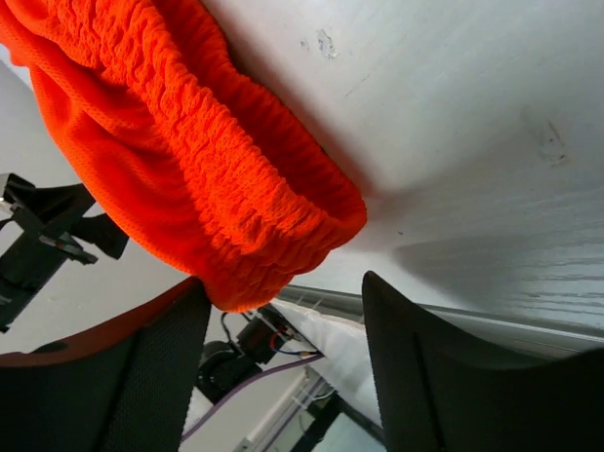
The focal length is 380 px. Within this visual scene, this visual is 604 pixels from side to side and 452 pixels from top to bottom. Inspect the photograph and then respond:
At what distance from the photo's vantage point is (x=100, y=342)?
0.08 meters

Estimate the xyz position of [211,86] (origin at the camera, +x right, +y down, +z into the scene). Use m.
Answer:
(-0.026, -0.040, 0.108)

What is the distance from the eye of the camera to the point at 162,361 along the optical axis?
0.300ft

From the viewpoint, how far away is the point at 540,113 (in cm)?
6.3

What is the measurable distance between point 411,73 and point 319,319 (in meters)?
0.30

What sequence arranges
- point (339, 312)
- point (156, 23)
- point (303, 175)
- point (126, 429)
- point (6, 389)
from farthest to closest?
point (339, 312)
point (303, 175)
point (156, 23)
point (126, 429)
point (6, 389)

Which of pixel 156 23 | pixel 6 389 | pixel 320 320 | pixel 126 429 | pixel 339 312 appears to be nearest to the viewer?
pixel 6 389

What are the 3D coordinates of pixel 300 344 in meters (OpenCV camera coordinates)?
(-0.003, 0.185, 0.592)

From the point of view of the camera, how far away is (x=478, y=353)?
0.07 meters

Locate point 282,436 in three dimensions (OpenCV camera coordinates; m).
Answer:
(-0.044, 0.474, 0.844)

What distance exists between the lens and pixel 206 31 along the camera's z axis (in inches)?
4.18

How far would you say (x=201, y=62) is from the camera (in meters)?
0.11

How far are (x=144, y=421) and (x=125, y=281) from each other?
0.81 meters

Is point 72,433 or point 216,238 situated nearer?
point 72,433

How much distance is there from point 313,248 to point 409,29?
6.5 centimetres

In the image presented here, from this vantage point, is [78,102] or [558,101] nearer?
[558,101]

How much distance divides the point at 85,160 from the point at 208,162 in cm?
3.6

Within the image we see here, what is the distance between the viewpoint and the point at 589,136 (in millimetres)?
60

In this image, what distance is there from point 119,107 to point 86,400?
8.0 cm

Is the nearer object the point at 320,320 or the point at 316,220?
the point at 316,220

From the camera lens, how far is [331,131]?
11.2cm

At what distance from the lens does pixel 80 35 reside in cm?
10.1

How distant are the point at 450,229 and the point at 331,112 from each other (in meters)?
0.05
